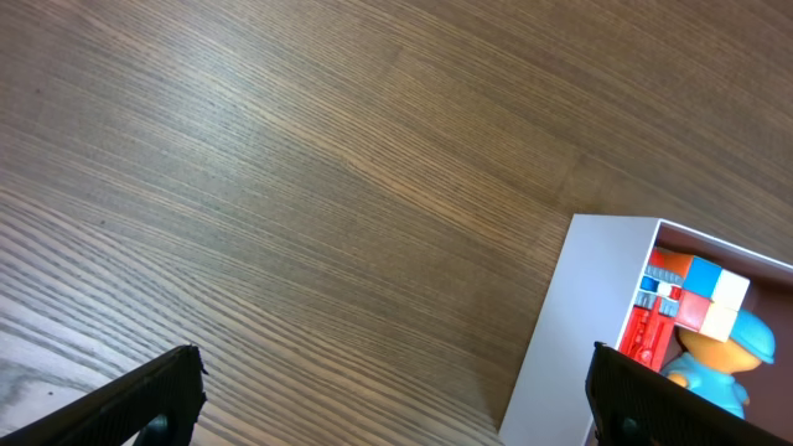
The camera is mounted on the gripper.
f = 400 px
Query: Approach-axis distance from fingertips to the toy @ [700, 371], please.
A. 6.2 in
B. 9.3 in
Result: A
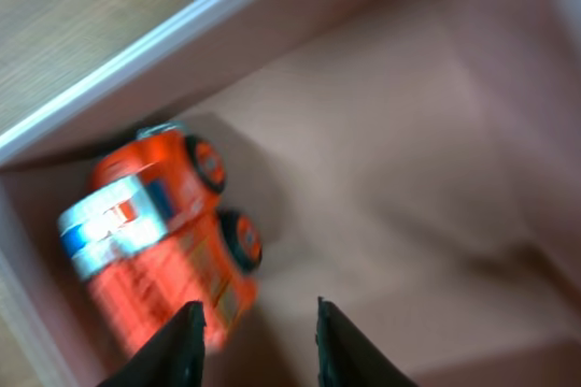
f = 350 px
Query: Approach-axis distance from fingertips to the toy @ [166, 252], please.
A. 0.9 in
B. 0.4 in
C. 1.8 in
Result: C
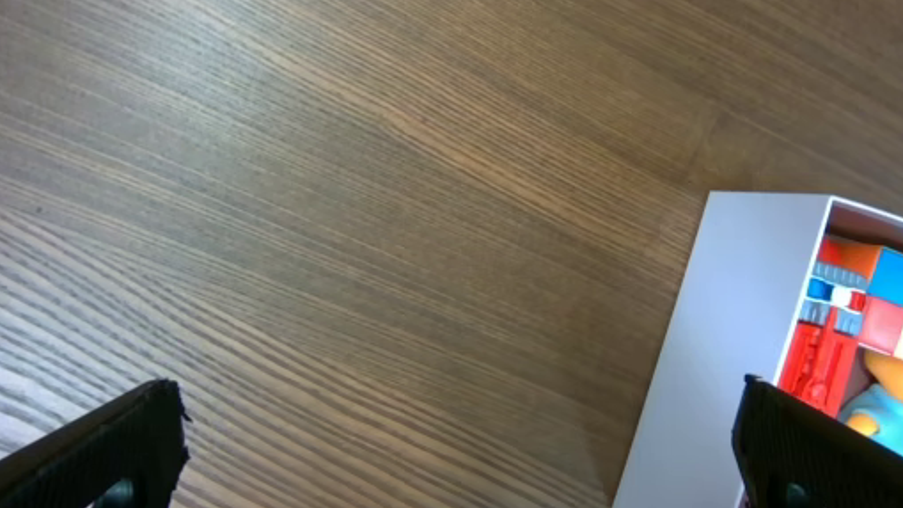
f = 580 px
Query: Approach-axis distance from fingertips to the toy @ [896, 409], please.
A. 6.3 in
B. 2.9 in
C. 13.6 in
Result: A
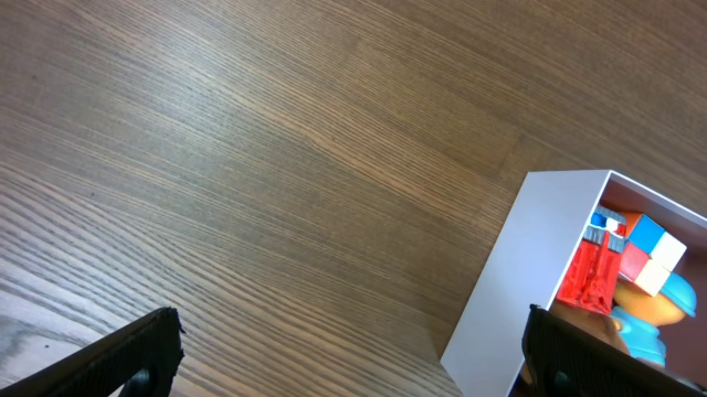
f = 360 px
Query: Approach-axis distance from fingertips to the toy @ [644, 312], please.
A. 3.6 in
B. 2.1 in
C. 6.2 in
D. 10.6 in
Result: C
